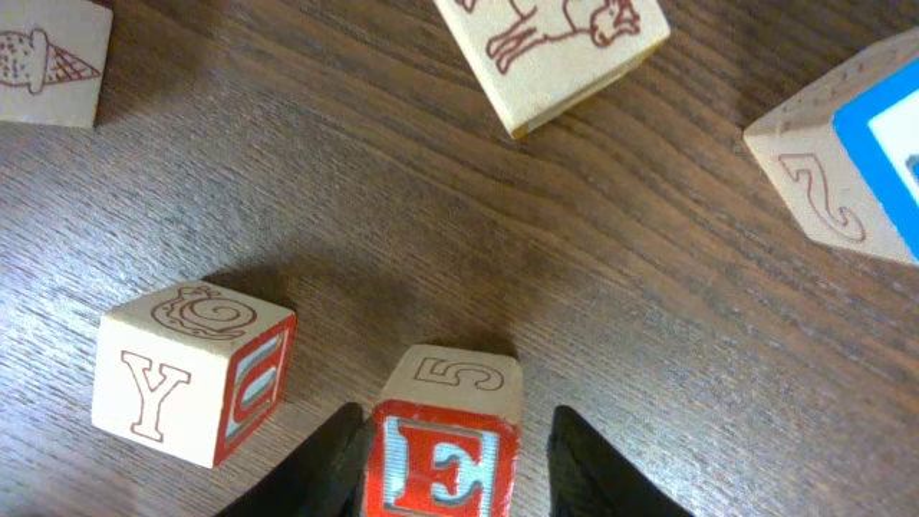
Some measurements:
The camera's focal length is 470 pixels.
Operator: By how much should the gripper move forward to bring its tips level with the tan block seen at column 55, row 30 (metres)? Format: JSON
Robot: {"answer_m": 0.043}
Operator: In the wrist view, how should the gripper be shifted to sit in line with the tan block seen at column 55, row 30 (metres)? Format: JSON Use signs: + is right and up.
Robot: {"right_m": -0.090, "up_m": 0.074}
